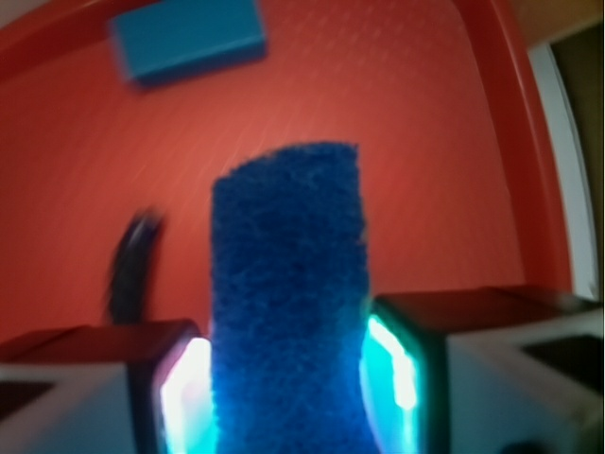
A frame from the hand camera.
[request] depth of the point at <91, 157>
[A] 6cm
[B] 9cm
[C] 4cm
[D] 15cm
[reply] D
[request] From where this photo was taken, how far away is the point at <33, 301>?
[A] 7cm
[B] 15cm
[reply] B
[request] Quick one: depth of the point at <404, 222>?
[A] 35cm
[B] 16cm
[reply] B
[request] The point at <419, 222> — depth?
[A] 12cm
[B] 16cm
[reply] B
